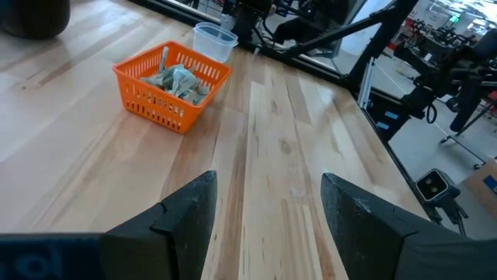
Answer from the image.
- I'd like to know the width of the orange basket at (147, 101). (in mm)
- 118 millimeters
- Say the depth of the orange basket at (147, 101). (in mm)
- 303 millimeters
